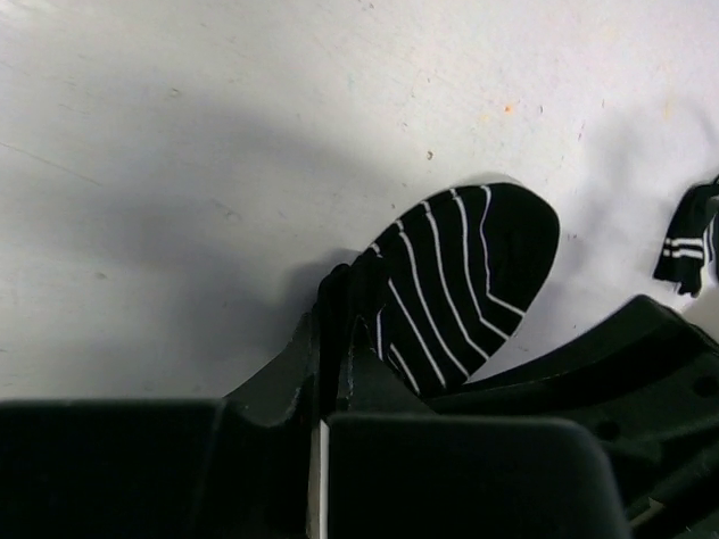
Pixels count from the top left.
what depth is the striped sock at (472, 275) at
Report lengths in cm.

18.6 centimeters.

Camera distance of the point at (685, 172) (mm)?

295 millimeters.

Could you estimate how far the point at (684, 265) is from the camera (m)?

0.326 meters.

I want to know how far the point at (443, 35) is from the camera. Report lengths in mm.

147 millimeters.

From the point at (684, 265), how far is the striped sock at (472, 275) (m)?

0.238 meters.

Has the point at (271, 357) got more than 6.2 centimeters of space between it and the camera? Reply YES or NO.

YES.

